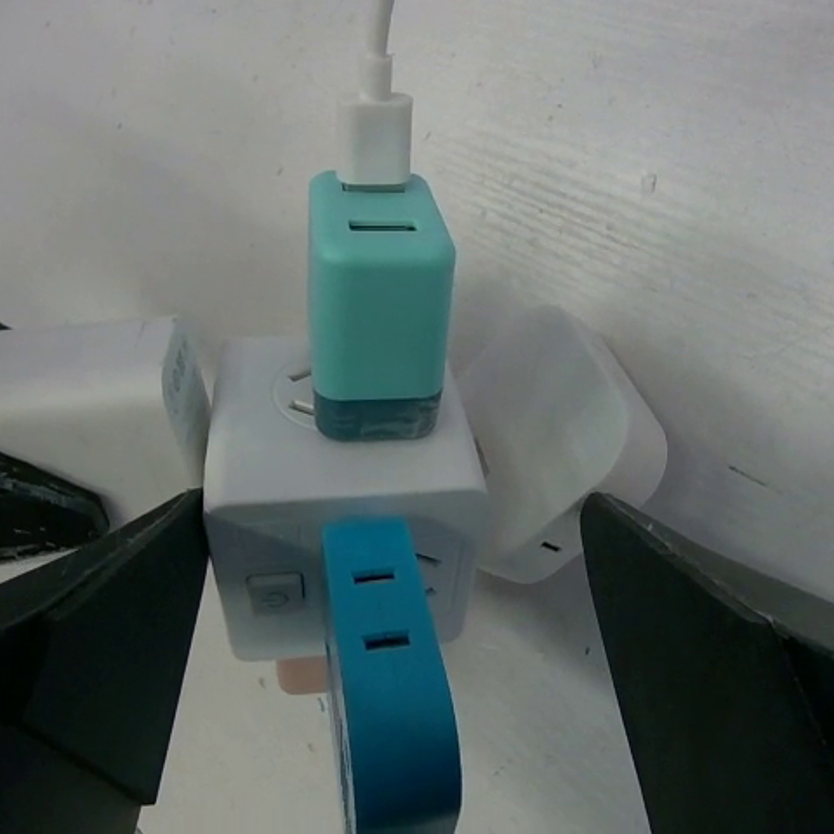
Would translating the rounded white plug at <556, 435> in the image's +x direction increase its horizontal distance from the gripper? yep
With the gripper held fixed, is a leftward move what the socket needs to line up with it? nope
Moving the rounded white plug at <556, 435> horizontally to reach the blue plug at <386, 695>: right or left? left
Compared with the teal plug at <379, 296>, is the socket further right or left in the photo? left
